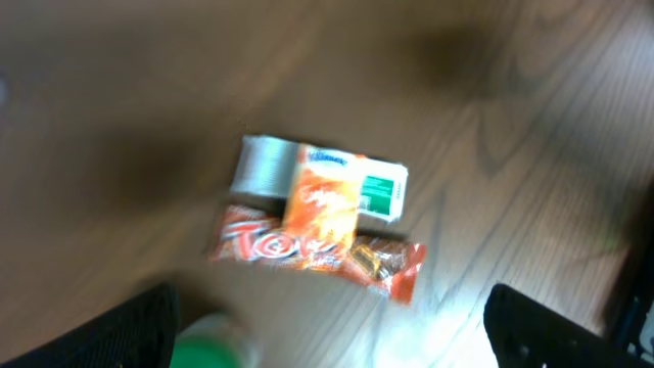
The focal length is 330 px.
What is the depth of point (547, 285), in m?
0.323
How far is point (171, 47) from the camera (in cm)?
32.3
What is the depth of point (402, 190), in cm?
30.6
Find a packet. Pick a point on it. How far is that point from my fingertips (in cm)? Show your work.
Where the fingertips would meet: pixel (326, 302), depth ≈ 9.5 cm
Packet: pixel (380, 264), depth ≈ 29.0 cm
Ahead = object depth − fingertip depth = 29.0 − 9.5 = 19.5 cm
Right of the fingertips ≈ 4.5 cm
Down from the fingertips ≈ 3.6 cm
Distance = √(ahead² + right² + down²) = √(19.5² + 4.5² + 3.6²) = 20.3 cm
